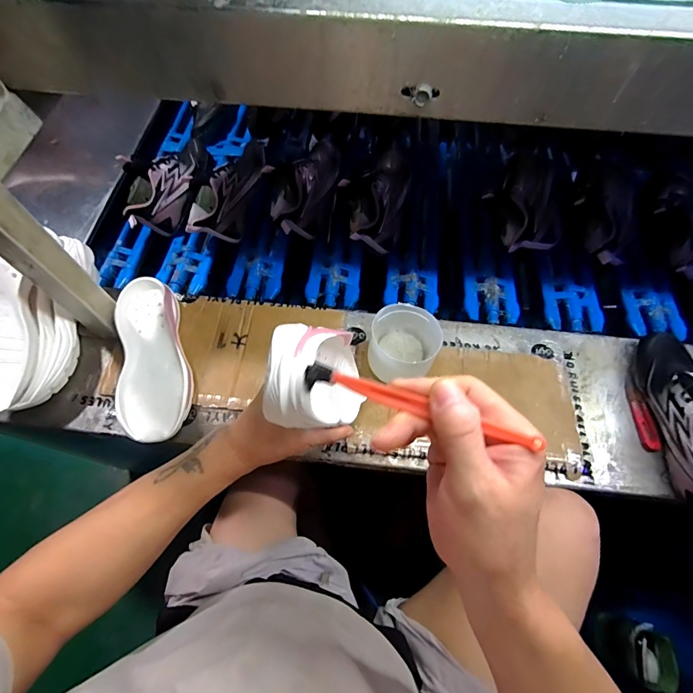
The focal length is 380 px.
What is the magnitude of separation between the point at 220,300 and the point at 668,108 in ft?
1.890

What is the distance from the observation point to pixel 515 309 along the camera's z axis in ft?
2.148

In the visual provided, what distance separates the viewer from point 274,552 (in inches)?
21.70

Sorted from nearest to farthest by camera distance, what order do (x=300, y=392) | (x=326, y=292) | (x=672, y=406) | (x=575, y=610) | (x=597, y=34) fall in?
(x=300, y=392)
(x=597, y=34)
(x=575, y=610)
(x=672, y=406)
(x=326, y=292)

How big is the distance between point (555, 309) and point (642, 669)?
657 millimetres

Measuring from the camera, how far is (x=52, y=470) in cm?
127.7

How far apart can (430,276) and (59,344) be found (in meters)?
0.582

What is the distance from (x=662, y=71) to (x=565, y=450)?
1.374 ft

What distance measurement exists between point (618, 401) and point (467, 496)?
482 millimetres

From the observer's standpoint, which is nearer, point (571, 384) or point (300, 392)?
point (300, 392)

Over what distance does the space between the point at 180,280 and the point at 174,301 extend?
12.1 cm

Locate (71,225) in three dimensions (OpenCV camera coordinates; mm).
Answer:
(-492, -217, 683)

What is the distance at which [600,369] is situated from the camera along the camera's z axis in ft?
1.878

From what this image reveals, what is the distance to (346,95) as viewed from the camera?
0.350m

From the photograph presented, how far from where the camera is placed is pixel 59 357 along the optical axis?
20.24 inches

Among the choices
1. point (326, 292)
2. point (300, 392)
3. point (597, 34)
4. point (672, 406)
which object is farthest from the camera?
point (326, 292)

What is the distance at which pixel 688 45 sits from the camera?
0.294 meters

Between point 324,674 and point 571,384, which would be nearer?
point 324,674

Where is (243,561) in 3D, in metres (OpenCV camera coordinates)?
(-0.142, 0.297, 0.525)

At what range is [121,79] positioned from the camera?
75.6 cm

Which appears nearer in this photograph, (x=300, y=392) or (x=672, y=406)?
(x=300, y=392)

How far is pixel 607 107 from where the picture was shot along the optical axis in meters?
0.338

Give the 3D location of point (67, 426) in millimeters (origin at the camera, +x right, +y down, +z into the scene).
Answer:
(-384, 111, 525)
